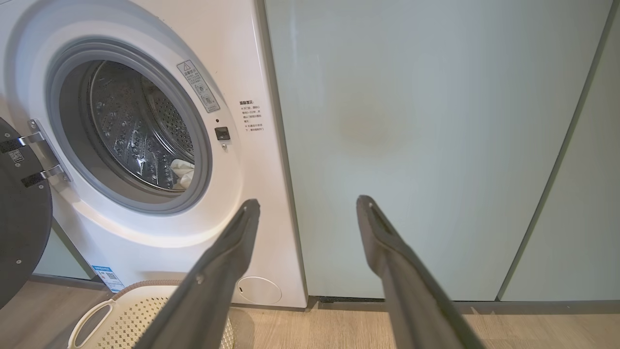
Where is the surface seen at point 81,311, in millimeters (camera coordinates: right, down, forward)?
(-682, 419, 677)

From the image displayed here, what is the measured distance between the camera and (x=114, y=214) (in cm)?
52.2

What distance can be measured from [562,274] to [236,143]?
0.668 m

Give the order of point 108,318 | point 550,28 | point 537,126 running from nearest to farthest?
point 550,28 < point 537,126 < point 108,318

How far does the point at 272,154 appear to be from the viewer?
0.377 m

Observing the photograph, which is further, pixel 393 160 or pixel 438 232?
pixel 438 232

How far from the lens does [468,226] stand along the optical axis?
15.93 inches

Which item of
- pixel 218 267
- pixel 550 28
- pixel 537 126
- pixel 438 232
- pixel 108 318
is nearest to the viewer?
pixel 218 267

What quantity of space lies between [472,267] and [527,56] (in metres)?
0.371

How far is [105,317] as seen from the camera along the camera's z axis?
1.609ft

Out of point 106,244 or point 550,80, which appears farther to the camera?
point 106,244

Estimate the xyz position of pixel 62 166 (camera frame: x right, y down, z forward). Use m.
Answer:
(-0.507, -0.014, 0.470)

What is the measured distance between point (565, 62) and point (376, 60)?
23.7 centimetres

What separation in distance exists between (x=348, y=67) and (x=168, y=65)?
26.1cm

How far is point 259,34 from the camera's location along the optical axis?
0.296 m

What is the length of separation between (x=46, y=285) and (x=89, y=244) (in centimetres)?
50.4

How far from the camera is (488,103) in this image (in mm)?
309

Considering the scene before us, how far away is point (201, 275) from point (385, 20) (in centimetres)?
32.1

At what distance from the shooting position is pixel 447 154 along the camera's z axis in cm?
34.8

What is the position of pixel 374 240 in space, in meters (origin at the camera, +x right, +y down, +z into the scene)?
(0.023, 0.024, 0.083)

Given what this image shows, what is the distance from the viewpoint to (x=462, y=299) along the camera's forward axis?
49.8cm

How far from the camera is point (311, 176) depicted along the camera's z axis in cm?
39.0

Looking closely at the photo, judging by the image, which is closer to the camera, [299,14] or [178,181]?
[299,14]
